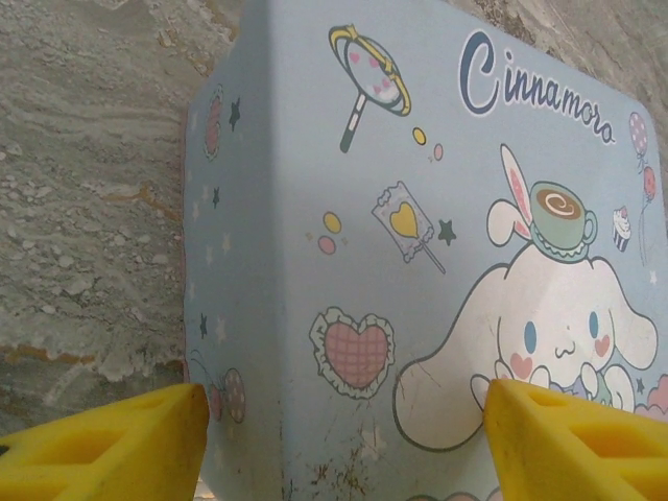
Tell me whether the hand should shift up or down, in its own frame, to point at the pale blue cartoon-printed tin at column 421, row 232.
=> Shift up.
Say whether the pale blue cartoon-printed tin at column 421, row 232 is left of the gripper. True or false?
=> False.
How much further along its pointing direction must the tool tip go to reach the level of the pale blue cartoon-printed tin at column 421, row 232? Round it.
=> I'd say 0.02m.
